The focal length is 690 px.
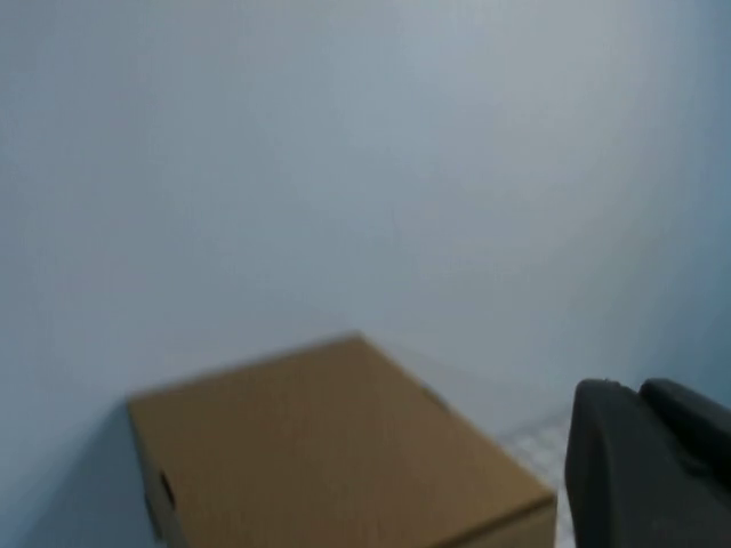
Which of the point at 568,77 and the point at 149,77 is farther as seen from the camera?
the point at 568,77

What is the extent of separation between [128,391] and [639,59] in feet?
2.075

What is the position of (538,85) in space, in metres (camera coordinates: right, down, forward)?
(0.184, -0.202, 0.710)

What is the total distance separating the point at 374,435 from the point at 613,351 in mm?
521

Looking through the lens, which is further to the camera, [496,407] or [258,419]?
[496,407]

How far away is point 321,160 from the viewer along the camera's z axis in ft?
2.027

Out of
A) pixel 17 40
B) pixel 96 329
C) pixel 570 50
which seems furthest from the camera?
pixel 570 50

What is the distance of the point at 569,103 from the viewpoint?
0.740m

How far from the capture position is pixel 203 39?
53.3 centimetres

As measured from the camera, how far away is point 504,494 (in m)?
0.490

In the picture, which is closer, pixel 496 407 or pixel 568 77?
pixel 568 77

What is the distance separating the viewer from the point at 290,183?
2.006 feet

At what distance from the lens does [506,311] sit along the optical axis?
812 mm

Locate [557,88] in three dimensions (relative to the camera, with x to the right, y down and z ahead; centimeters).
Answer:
(20.8, -20.3, 72.5)

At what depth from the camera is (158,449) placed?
0.547 meters

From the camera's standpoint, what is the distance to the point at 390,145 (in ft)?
2.127

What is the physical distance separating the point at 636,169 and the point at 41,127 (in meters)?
0.648

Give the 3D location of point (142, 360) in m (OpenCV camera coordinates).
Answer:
(-0.188, 0.067, 0.605)

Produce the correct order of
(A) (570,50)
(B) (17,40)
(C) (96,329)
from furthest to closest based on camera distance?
(A) (570,50) → (C) (96,329) → (B) (17,40)

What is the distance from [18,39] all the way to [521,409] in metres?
0.695

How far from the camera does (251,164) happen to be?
58.8 centimetres

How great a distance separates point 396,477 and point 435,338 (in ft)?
0.926

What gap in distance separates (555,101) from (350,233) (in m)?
0.266
